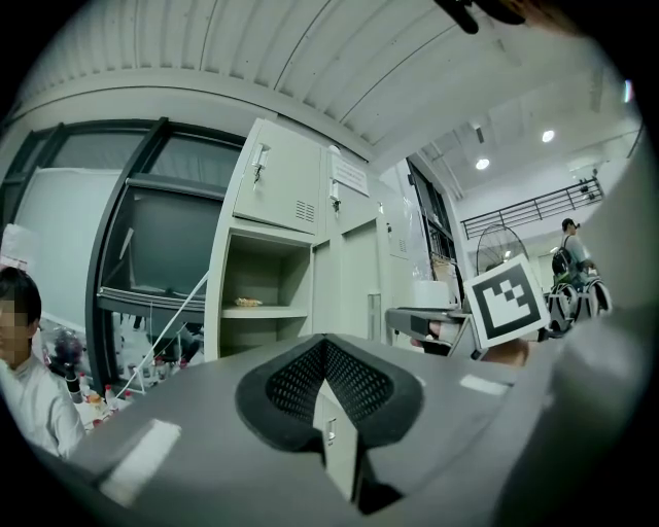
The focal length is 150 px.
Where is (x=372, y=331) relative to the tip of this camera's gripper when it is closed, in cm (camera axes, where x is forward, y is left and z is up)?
(15.1, -7.1, -7.2)

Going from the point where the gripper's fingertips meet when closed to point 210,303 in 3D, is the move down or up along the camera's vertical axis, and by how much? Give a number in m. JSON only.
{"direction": "down", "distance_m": 0.039}

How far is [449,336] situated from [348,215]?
1.767 feet

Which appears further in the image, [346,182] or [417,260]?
[417,260]

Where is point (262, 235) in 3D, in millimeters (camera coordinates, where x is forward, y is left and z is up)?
(412, 185, 77)

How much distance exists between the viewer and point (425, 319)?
15.6 cm

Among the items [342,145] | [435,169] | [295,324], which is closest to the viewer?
[295,324]

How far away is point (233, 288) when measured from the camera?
2.233 ft

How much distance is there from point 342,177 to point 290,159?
0.788 feet

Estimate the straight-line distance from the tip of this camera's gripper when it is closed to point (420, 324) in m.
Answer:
0.116

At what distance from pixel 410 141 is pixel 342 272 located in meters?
1.702

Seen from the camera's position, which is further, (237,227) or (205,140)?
(205,140)

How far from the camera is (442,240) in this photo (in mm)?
3691

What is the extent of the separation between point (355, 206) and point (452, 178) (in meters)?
6.283

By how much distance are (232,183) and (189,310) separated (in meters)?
0.842

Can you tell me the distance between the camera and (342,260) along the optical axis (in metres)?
0.343

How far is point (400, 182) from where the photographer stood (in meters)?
2.039

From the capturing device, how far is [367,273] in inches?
11.47

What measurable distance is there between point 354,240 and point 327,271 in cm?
12.5

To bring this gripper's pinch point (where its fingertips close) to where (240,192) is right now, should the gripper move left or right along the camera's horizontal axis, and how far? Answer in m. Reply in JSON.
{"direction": "left", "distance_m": 0.243}

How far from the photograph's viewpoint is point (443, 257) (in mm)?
2222

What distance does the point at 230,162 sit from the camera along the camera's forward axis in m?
1.127

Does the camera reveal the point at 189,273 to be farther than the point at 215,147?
No

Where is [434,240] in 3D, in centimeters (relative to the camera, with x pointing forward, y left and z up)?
(327.4, -252.6, 53.4)

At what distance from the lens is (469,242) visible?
484.0 cm

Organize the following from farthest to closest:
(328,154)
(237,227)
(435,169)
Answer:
(435,169) → (328,154) → (237,227)

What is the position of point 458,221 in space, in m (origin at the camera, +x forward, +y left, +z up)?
(4.798, -4.973, 1.561)
